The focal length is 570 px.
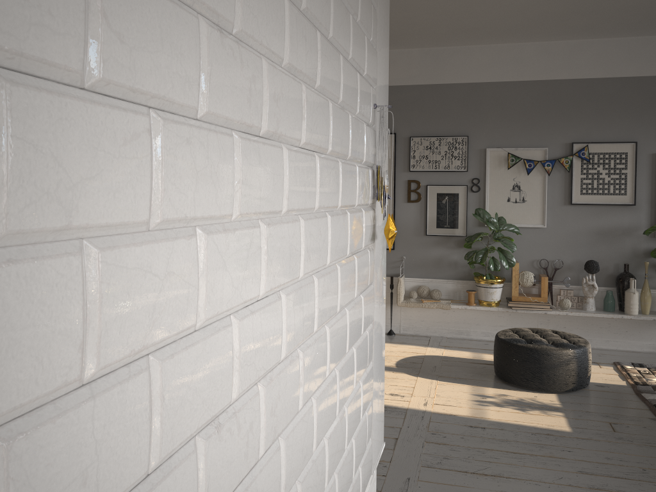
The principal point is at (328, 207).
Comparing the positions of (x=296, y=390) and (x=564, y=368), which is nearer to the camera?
(x=296, y=390)

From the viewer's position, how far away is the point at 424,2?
4.49 meters

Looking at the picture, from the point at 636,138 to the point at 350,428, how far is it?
5.07 metres

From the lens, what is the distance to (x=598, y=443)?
3.38 metres

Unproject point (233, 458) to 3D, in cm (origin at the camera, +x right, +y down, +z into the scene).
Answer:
(-12, 32, 73)

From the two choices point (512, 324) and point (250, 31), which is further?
point (512, 324)

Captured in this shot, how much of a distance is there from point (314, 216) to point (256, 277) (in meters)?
0.32

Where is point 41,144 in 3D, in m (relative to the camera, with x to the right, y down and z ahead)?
(-0.20, -0.04, 0.40)

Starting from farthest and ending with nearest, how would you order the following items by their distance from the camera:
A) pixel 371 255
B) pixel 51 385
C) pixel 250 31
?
pixel 371 255 > pixel 250 31 > pixel 51 385

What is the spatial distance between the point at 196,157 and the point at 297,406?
0.56m

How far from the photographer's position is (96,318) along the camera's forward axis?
46cm

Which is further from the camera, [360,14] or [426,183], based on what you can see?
[426,183]

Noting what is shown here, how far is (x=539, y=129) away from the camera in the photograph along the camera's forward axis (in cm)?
563

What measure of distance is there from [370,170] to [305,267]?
0.69 metres

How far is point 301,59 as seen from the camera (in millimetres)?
987

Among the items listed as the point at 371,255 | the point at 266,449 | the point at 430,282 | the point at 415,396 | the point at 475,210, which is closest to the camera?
the point at 266,449

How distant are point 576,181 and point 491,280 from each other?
128 centimetres

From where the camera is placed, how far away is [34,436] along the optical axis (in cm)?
40

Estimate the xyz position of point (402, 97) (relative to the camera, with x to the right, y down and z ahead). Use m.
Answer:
(0.79, -1.15, 5.97)

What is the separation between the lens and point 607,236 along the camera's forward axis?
5.49 metres

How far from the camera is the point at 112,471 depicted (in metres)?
0.49

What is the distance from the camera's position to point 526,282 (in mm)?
5429

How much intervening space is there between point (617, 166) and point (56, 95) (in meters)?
5.85
